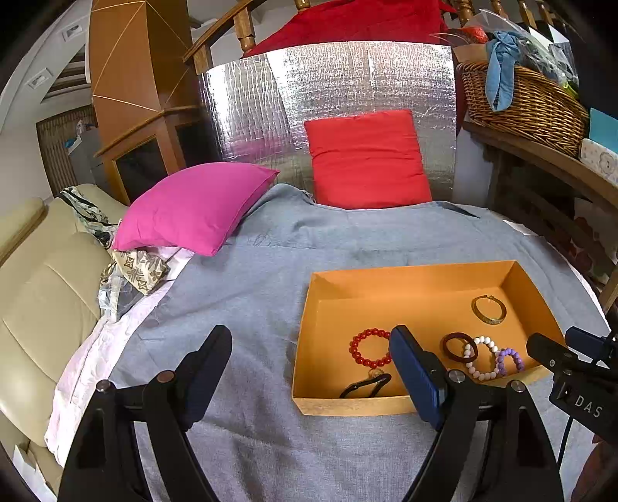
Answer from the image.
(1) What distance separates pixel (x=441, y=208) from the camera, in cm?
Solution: about 61.2 cm
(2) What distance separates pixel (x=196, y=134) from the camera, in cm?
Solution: about 80.7 cm
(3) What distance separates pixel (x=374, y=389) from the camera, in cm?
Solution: about 25.4 cm
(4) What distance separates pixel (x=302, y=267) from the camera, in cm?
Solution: about 47.9 cm
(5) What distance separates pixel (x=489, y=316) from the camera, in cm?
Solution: about 29.3 cm
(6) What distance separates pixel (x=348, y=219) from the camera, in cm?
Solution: about 61.1 cm
